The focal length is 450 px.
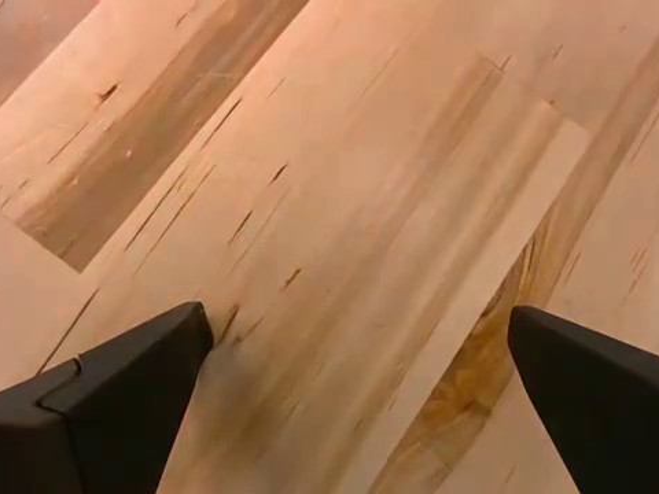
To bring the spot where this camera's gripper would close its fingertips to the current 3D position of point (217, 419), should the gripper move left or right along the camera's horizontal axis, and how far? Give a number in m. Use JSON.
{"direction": "left", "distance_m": 0.037}

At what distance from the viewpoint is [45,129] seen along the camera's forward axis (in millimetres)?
116

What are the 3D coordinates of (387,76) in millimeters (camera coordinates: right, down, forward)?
(17, -49, 128)

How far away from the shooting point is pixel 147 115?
0.392 ft

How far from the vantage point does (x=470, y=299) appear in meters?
0.121

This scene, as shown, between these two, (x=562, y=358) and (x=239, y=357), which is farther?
(x=239, y=357)

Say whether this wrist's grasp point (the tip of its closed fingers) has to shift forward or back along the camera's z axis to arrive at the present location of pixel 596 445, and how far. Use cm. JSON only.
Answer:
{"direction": "back", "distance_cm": 3.1}

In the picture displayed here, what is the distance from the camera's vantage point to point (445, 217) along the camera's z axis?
0.405 feet

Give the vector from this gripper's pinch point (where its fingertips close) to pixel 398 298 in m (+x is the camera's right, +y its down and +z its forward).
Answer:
(0.010, -0.006, 0.009)

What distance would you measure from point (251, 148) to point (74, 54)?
0.055m

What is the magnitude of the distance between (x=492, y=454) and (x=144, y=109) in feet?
0.428

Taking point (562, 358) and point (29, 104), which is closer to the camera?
point (562, 358)

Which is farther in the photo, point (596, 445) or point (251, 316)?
point (251, 316)

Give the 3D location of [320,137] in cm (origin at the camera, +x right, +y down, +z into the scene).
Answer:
(-0.3, -3.0, 12.3)

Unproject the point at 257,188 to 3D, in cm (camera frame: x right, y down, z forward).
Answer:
(-1.9, -1.6, 11.9)

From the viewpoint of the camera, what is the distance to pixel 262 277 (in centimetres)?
11.6

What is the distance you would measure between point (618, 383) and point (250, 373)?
7.9cm

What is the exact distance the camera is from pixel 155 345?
0.081m

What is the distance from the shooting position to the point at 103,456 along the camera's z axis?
0.065 meters

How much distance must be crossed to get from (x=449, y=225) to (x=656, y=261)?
62mm

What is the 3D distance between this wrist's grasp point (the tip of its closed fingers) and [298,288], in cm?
2.0

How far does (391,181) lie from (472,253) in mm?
30

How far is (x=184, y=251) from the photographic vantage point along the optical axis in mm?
115

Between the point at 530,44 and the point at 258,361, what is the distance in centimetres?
12.1

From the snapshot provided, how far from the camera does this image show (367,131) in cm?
12.5
